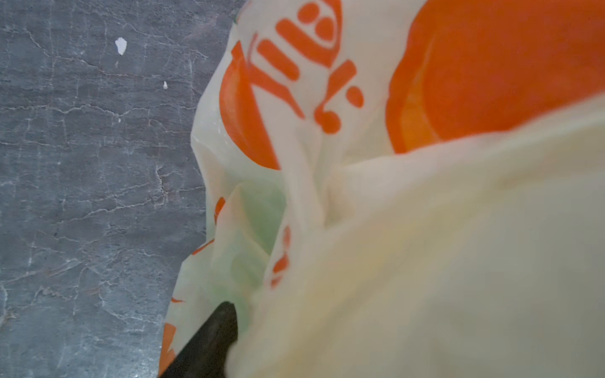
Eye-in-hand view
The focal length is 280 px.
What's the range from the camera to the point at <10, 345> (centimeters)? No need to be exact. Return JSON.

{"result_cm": 15}

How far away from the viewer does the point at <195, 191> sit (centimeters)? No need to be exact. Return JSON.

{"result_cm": 18}

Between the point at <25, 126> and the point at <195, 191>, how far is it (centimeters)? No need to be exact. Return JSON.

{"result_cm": 10}

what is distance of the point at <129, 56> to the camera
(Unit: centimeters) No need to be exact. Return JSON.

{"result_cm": 17}

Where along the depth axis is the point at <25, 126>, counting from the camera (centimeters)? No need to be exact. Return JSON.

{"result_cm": 16}

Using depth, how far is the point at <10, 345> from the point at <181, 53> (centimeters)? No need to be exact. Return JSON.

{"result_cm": 17}

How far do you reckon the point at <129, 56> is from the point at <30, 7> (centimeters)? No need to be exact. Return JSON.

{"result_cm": 6}

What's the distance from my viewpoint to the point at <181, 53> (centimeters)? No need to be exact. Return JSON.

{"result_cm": 18}

